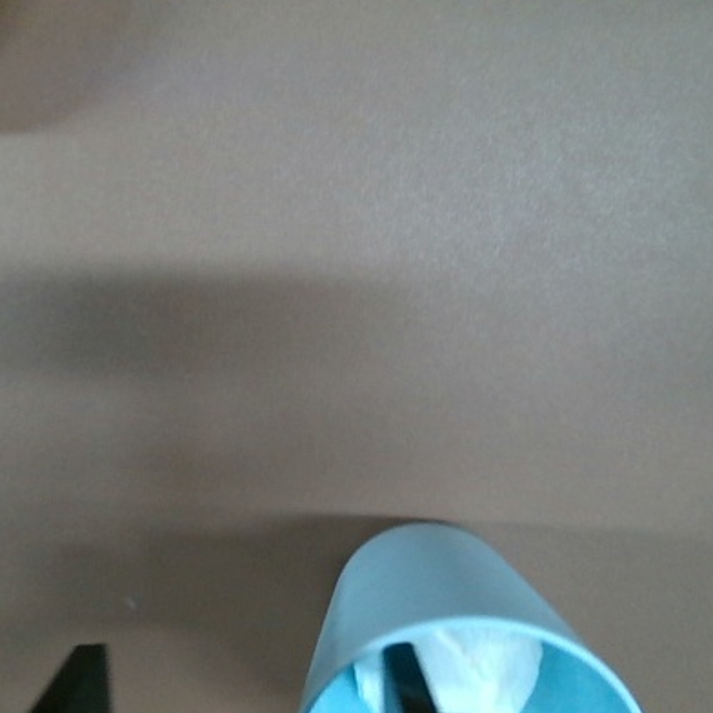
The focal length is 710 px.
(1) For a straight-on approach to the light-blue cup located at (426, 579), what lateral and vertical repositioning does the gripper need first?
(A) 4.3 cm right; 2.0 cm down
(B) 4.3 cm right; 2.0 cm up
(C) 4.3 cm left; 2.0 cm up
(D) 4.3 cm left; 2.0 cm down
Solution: (B)
